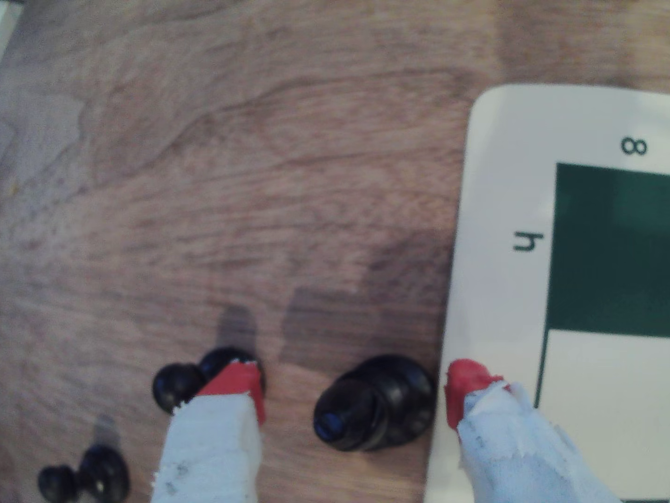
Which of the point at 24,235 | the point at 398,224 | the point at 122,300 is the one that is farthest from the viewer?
the point at 24,235

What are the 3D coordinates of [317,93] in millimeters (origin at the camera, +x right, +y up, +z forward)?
(-5, 41, 144)

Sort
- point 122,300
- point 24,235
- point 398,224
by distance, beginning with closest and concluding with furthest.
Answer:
1. point 398,224
2. point 122,300
3. point 24,235

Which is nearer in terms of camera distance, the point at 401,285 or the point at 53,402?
the point at 401,285

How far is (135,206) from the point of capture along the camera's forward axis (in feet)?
0.517

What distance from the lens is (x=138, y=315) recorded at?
0.497 feet

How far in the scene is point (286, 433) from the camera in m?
0.133

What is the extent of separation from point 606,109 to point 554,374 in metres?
0.063

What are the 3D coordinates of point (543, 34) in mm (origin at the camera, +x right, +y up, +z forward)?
(51, 56, 128)

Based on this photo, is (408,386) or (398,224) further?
(398,224)

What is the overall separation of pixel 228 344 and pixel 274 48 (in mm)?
81

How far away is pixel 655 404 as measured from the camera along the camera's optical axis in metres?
0.106

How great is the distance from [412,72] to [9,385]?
171 millimetres

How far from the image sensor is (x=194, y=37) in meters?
0.162

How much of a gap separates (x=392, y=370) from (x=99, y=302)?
9.4 cm

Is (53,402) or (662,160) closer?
(662,160)

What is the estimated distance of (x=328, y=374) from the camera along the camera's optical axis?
13.2cm

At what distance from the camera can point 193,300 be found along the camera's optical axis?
14.6 centimetres

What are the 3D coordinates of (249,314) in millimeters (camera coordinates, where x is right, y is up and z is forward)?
(-21, -15, 140)

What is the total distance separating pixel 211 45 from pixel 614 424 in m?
0.150

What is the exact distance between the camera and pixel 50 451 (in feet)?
0.517

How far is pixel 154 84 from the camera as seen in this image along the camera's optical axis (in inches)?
6.44

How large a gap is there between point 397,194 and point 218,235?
0.048 m
